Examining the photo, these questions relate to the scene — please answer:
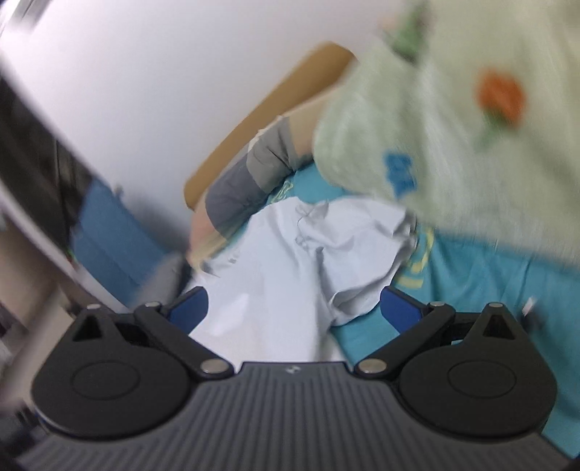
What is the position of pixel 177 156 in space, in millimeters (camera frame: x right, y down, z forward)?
(-514, -301, 1077)

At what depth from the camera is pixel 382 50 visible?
244 millimetres

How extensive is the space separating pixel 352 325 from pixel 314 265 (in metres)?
0.100

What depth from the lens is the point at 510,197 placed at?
14.9 centimetres

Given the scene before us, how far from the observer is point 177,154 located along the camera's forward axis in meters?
1.070

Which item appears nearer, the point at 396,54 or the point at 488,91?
the point at 488,91

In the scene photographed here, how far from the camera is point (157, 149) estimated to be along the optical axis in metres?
1.058

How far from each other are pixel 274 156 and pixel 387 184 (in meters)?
0.410

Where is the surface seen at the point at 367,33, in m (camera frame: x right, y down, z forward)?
(0.287, -0.751, 0.830)

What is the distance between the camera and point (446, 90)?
16.9cm

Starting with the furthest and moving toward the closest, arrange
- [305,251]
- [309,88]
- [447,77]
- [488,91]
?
[309,88] → [305,251] → [447,77] → [488,91]

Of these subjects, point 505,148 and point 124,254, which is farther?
point 124,254

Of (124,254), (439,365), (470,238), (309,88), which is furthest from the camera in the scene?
(124,254)

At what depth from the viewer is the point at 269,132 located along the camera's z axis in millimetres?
659

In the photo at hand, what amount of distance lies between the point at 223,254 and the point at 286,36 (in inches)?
33.03

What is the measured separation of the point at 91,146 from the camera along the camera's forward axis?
1.022m

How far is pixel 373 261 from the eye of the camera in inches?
10.73

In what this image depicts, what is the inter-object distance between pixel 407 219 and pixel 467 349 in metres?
0.245

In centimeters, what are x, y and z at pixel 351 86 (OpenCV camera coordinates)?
(7.6, -18.4, 31.8)

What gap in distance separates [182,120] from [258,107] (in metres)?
0.346

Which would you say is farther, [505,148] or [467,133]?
[467,133]

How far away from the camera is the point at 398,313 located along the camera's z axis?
0.114 m

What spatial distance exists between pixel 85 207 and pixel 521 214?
4.716 ft
